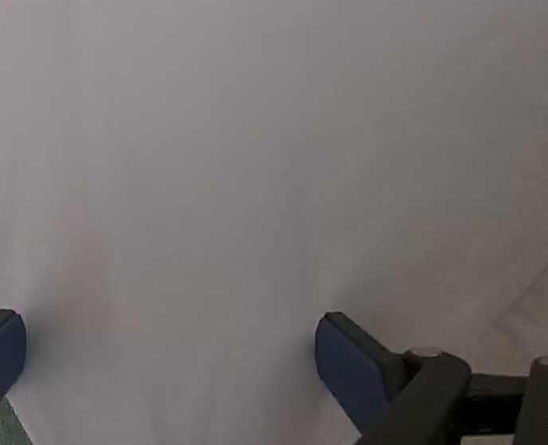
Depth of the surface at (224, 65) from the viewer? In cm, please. 19.0 centimeters.
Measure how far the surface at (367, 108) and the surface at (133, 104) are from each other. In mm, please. 75 millimeters.
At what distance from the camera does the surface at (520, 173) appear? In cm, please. 19.2 centimeters.
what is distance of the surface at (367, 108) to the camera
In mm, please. 191 millimeters.
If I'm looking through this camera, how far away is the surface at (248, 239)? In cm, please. 17.2 centimeters.
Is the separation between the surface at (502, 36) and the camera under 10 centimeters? No.
